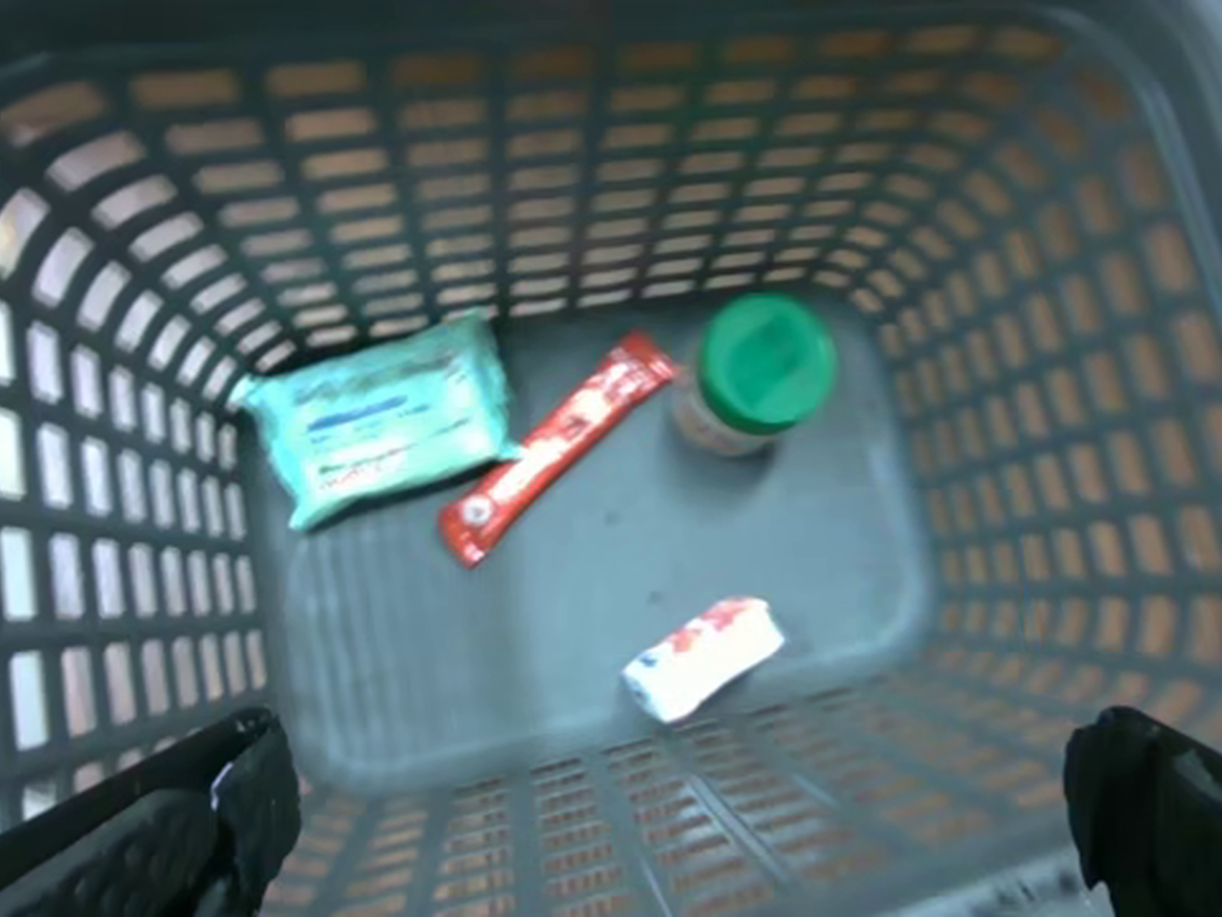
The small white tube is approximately 1.5 in in width.
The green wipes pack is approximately 2.8 in in width.
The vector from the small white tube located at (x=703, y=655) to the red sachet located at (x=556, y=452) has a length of 5.2 in.
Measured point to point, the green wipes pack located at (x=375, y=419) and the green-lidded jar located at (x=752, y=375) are 7.3 in apart.
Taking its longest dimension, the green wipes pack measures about 4.7 in.
